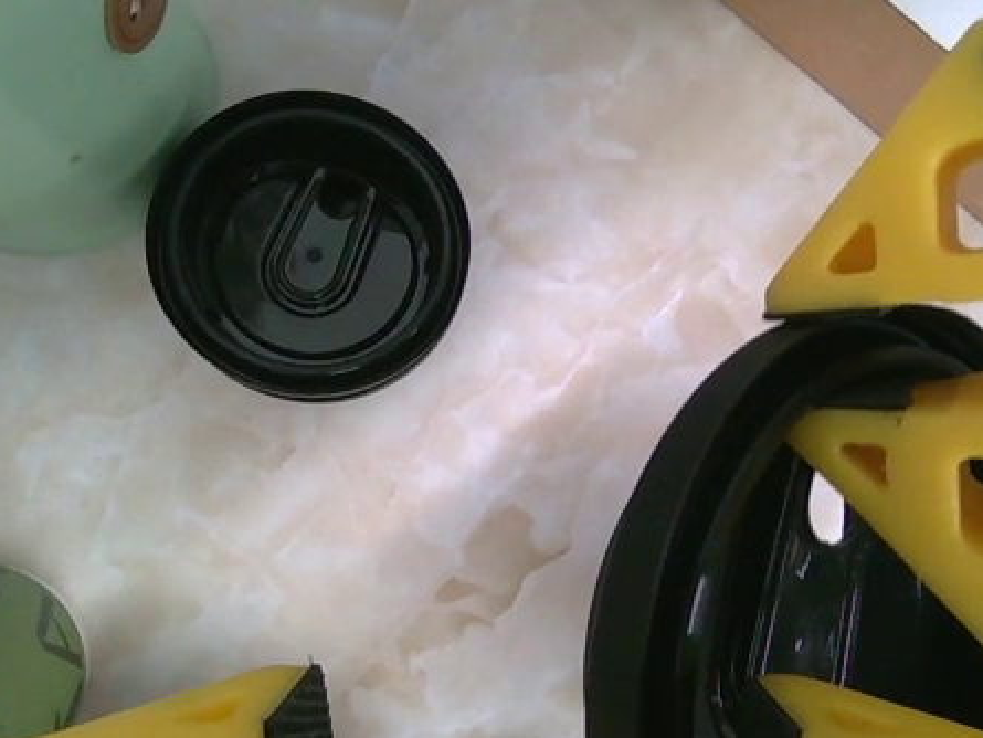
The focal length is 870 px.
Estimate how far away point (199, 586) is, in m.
0.27
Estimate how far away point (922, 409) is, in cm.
9.0
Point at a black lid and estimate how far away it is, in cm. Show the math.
Position in the image: (305, 228)
Endpoints: (154, 194), (460, 296)
Apparent size = √((460 - 154)² + (296 - 194)²) = 323 px
Real size ≈ 8.9 cm
Depth = focal length · real size / apparent size = 870 · 8.9 / 323 = 24.0 cm
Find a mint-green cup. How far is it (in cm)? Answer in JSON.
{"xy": [5, 633], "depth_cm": 20.6}
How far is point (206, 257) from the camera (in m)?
0.25
